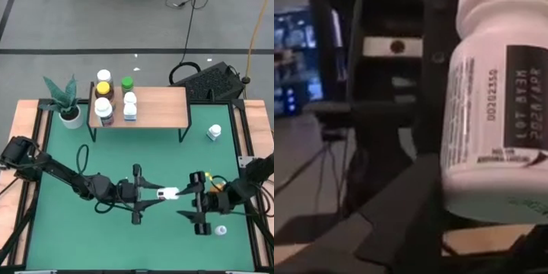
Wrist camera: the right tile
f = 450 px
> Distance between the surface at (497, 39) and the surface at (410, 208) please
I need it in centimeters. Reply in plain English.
Straight-line distance, the surface at (497, 39) to the surface at (410, 208): 5.0 cm.
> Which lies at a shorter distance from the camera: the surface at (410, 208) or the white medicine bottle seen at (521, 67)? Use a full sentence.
In the comparison between the surface at (410, 208) and the white medicine bottle seen at (521, 67), the closer to the camera is the surface at (410, 208).
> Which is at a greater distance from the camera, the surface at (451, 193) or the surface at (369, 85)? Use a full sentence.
From the camera's viewpoint, the farther of the surface at (451, 193) and the surface at (369, 85) is the surface at (369, 85).
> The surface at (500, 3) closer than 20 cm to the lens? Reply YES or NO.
YES
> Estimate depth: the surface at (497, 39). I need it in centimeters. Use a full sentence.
Seen from the camera, the surface at (497, 39) lies at a depth of 10.5 cm.
